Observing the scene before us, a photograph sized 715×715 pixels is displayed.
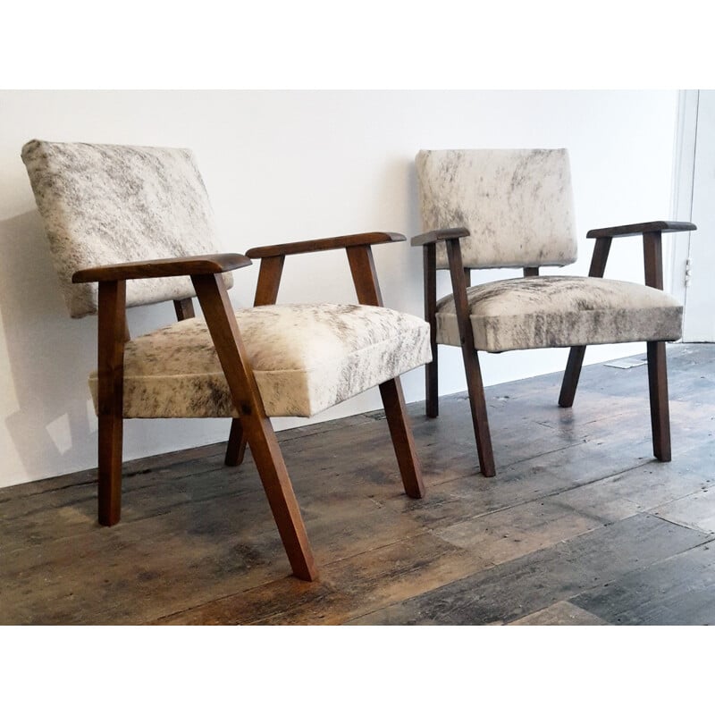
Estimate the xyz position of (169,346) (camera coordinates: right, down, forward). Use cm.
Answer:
(-39, -2, 151)

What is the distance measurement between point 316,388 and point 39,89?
1334mm

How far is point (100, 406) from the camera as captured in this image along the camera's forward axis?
5.24 ft

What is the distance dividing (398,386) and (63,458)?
104 cm

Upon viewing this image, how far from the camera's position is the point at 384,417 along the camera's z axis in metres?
2.62

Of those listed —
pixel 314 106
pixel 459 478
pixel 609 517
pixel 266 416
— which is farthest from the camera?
pixel 314 106

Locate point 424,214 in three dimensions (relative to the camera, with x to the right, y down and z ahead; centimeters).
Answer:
(23, -48, 245)

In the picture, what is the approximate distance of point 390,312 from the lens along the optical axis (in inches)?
66.6

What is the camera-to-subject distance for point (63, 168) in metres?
1.64

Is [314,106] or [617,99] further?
[617,99]

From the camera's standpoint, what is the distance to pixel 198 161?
2.29m

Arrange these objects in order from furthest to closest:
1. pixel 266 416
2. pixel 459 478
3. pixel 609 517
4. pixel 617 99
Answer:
pixel 617 99 → pixel 459 478 → pixel 609 517 → pixel 266 416

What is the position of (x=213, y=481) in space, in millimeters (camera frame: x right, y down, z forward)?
(-399, 342, 2008)

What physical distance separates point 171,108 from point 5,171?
0.53 m

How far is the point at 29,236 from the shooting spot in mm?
2021

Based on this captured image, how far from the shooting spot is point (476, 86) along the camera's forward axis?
9.35 feet

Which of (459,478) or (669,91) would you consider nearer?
(459,478)

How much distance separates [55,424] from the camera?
210cm

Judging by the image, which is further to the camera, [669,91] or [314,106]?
[669,91]

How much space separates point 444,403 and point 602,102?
1.61 m

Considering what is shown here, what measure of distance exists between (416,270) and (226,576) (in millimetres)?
1677

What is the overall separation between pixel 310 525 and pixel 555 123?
2247 millimetres

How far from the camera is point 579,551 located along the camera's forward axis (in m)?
1.48
